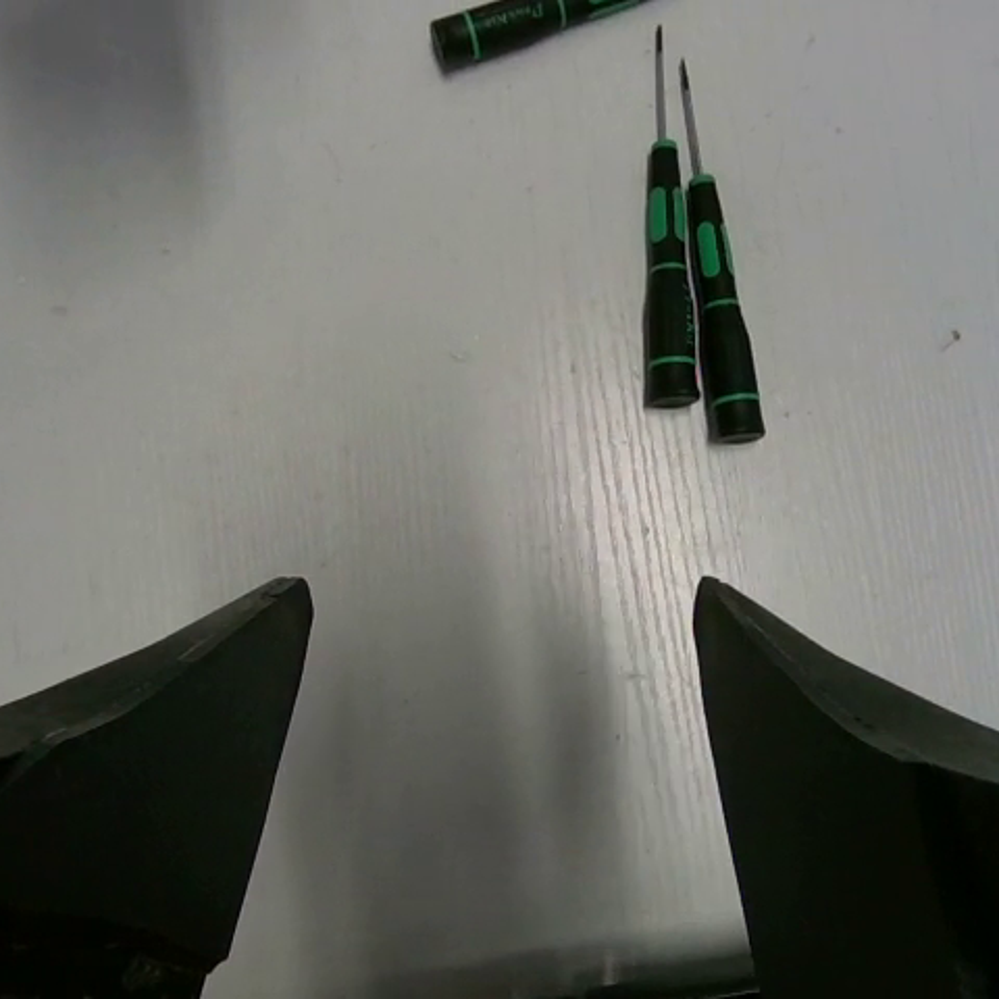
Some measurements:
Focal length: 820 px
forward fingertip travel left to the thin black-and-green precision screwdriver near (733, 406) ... 4.8 in.
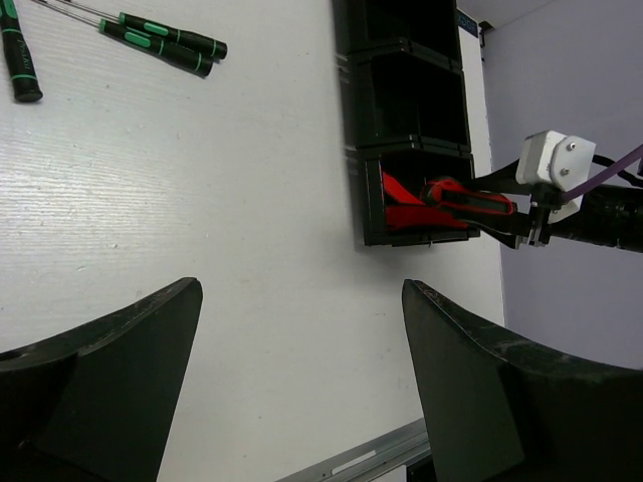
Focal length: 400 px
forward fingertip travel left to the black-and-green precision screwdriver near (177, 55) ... 11.2 in.
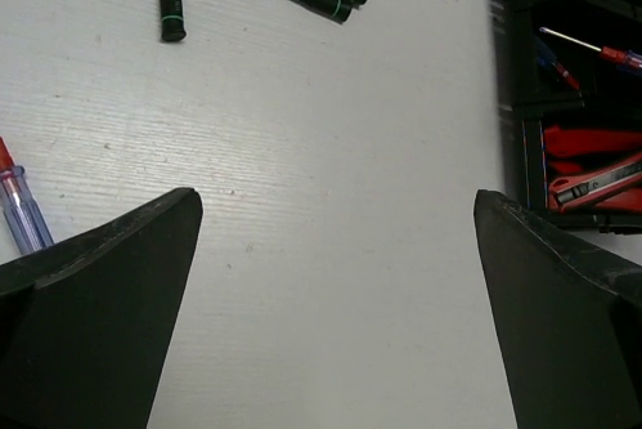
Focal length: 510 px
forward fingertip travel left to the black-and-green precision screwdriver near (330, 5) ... 11.9 in.
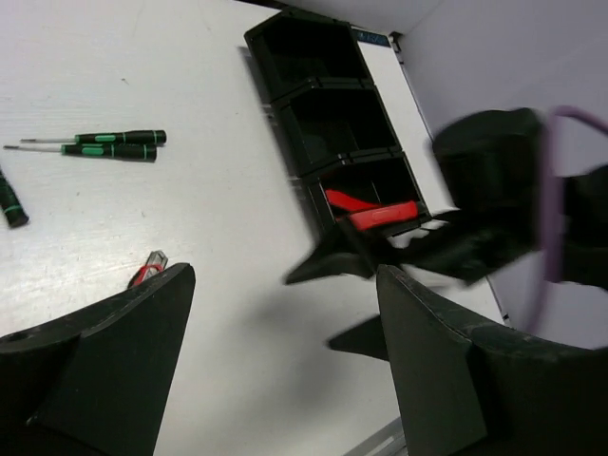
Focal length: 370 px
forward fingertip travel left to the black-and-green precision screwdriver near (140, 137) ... 11.1 in.
